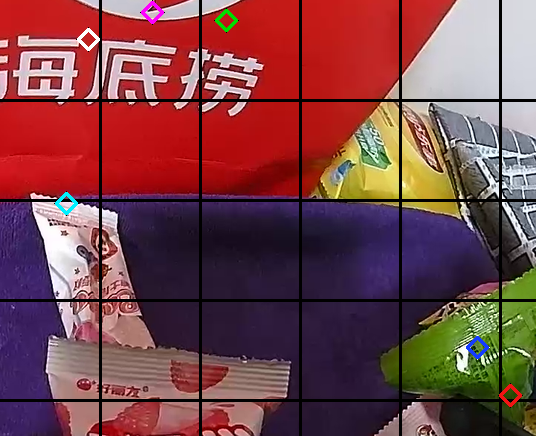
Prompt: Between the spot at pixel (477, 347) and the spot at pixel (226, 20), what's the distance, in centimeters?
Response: 13.5cm

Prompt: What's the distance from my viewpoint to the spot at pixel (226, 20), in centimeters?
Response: 14.5cm

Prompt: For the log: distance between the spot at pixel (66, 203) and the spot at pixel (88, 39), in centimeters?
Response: 6.0cm

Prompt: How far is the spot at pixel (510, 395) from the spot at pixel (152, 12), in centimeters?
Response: 17.7cm

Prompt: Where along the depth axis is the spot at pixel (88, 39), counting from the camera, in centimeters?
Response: 13.2cm

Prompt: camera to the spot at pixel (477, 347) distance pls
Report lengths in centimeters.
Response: 14.1cm

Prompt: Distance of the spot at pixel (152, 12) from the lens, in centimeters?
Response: 13.3cm

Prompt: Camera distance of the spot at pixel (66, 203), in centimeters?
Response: 15.3cm

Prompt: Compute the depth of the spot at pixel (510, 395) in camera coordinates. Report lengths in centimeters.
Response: 14.4cm

